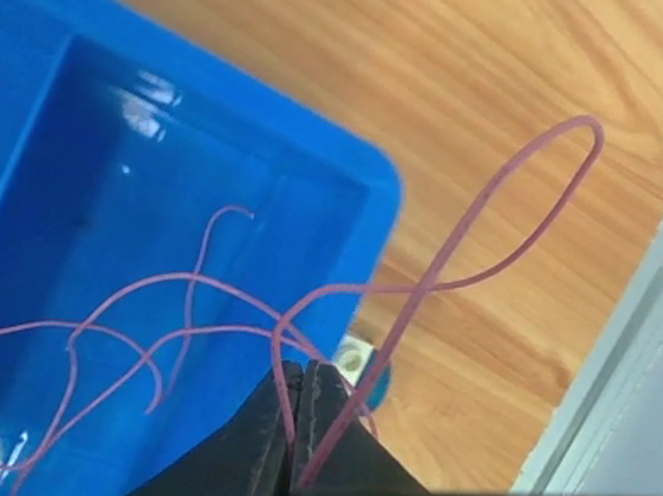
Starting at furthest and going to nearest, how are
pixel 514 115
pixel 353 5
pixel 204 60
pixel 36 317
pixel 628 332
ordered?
pixel 628 332
pixel 514 115
pixel 353 5
pixel 36 317
pixel 204 60

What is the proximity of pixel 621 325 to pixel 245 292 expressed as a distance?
0.20 meters

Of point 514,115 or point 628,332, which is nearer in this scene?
point 514,115

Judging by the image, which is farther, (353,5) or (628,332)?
(628,332)

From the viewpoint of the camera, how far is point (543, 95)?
30.4 cm

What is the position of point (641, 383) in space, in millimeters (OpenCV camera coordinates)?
(172, 76, 401)

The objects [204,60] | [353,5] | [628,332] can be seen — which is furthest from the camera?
[628,332]

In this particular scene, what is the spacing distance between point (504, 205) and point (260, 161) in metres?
0.11

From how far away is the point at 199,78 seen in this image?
0.560ft

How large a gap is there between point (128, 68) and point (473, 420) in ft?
0.70

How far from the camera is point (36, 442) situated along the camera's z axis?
0.823ft

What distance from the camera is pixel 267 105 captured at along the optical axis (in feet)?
0.58

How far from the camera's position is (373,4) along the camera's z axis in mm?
272

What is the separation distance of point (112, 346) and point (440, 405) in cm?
14.0

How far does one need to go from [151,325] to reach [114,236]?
3.4 centimetres

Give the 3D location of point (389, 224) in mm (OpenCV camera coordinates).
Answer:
(15, -6, 194)

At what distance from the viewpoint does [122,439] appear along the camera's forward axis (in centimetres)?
25.8

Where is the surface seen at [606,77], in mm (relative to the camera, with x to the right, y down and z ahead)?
(116, -72, 313)

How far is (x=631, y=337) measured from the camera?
38.9 centimetres

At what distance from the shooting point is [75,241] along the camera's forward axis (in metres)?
0.24

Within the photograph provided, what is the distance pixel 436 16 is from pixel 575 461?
236mm

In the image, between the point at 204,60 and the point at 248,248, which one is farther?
the point at 248,248

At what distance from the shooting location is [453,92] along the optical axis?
0.949 feet
